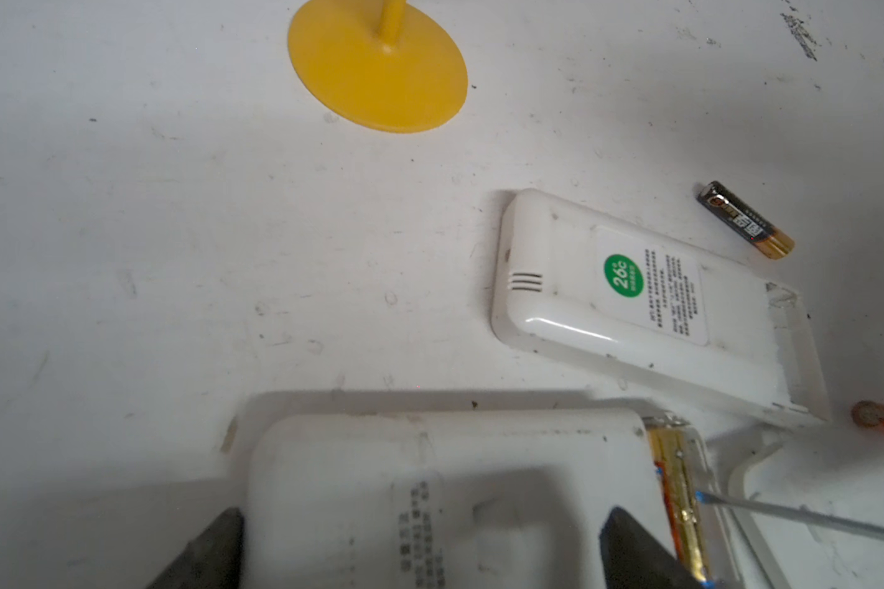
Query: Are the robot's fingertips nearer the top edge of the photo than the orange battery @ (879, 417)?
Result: No.
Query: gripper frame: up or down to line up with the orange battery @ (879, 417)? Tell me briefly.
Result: Move down.
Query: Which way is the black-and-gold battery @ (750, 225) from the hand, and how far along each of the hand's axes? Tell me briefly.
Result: Looks like 148 millimeters right, 27 millimeters up and 115 millimeters forward.
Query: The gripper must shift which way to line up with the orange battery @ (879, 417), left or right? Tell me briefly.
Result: The orange battery @ (879, 417)? right.
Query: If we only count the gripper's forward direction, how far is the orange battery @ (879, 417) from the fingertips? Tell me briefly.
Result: I'd say 58 millimeters.
